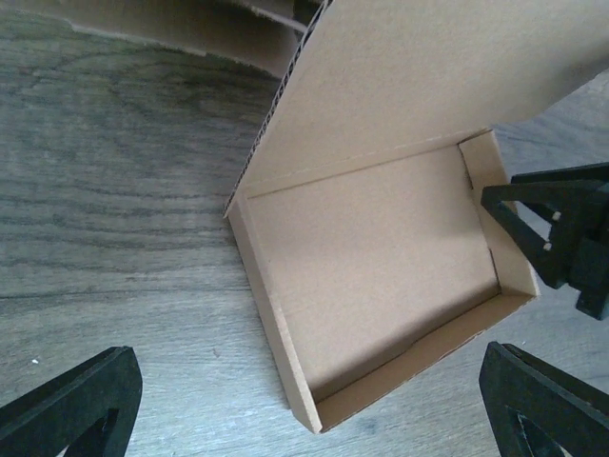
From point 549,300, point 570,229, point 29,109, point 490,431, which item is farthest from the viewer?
point 549,300

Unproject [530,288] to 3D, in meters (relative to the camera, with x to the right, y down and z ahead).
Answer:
(0.170, 0.043, 0.283)

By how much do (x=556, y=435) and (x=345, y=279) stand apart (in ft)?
0.582

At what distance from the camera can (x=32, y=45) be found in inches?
7.19

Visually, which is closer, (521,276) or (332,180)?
(332,180)

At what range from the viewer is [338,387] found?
0.233m

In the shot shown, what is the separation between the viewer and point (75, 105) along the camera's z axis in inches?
7.40

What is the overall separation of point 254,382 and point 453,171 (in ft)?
0.703

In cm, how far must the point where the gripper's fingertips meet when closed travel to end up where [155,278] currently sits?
13.0

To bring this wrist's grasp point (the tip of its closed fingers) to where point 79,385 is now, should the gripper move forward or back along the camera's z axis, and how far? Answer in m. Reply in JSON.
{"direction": "back", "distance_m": 0.023}

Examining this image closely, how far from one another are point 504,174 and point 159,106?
0.798 feet

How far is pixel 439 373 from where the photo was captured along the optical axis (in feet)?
0.887

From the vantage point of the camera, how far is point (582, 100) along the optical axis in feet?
1.269

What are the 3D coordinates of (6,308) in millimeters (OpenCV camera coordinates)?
(-138, 35, 168)

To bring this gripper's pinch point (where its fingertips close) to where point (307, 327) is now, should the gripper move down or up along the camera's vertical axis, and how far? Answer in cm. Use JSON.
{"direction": "down", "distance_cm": 2.4}

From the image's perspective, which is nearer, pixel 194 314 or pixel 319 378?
pixel 194 314

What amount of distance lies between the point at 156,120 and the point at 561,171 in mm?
264

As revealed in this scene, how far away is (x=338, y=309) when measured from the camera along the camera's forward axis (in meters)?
0.239

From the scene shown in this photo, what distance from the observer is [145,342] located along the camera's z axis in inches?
7.51

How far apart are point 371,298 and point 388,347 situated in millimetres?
36

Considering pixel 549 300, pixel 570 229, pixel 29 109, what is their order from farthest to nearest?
1. pixel 549 300
2. pixel 570 229
3. pixel 29 109

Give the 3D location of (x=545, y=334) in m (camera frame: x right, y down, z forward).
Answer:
(0.209, 0.091, 0.325)

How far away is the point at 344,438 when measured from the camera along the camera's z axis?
9.19 inches

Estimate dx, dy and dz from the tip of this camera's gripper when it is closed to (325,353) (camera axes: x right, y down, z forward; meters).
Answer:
(0.010, 0.041, 0.137)

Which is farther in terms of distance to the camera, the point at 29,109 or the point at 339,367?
the point at 339,367

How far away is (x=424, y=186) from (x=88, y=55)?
228 mm

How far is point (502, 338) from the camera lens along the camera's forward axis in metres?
0.302
